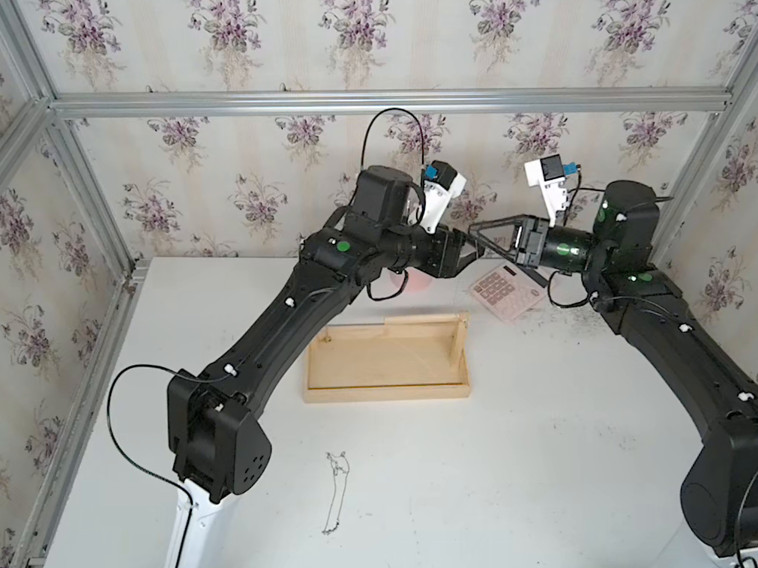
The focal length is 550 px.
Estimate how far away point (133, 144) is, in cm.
104.0
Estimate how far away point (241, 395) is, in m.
0.529
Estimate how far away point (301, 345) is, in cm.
57.8
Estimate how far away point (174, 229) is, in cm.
119.5
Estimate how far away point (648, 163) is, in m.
1.094
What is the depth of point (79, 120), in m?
0.992
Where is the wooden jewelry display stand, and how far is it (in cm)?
(426, 357), 106.7 cm
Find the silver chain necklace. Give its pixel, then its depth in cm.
(340, 467), 92.2 cm
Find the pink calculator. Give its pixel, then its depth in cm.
(505, 291), 115.9 cm
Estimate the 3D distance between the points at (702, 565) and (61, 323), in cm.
103.0
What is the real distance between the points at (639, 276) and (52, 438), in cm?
99.8
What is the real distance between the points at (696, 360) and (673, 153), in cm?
69.3
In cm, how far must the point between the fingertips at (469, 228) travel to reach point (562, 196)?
12.6
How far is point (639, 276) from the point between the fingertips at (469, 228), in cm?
22.4
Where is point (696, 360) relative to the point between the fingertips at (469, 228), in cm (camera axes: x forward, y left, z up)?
-21.5, -18.6, -16.2
